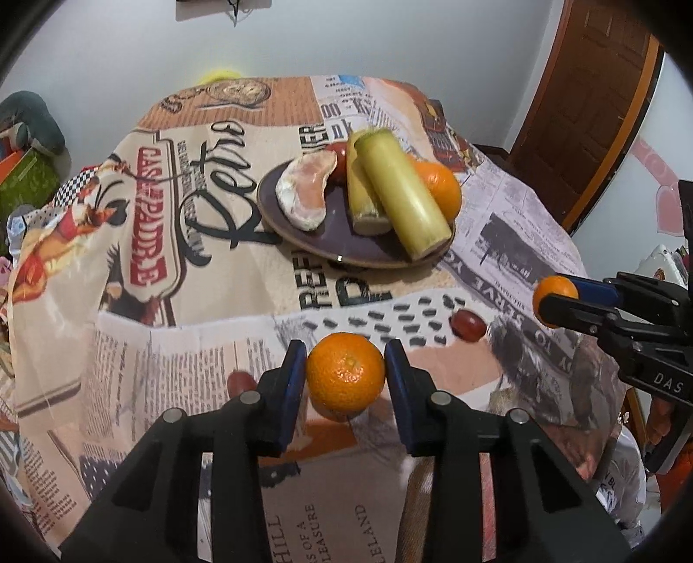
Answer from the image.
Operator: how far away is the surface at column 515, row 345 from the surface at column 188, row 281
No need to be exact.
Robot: 27 cm.
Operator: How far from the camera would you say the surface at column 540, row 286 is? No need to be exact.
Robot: 14 cm.
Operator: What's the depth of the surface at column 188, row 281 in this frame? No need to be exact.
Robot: 18 cm.
